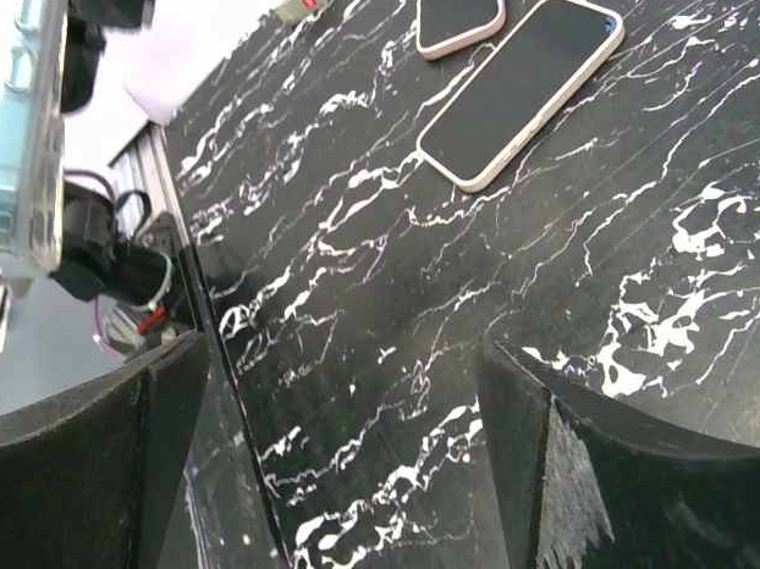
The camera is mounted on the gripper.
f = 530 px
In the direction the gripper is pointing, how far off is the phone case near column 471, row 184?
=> ~20 cm
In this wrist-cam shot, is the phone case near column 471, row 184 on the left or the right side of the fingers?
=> Right
